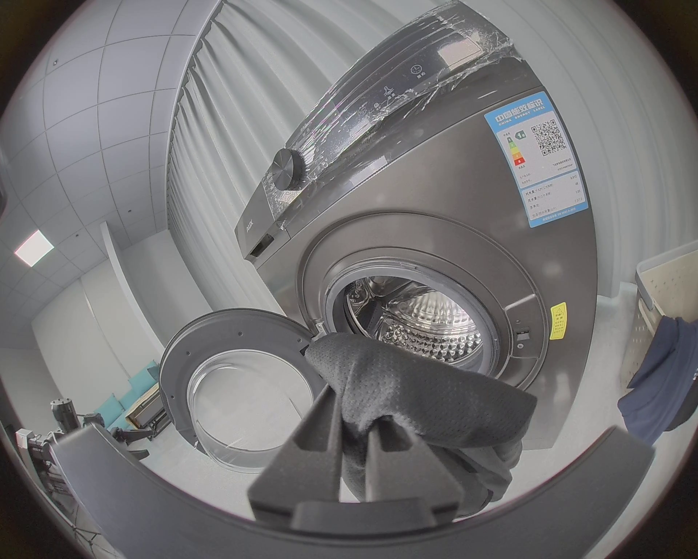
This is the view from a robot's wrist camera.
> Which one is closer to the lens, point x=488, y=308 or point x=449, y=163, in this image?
Point x=449, y=163.
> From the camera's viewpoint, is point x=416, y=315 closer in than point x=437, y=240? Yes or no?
No.
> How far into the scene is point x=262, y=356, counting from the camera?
36.7 cm.
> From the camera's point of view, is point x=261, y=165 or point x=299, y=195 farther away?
Point x=261, y=165.
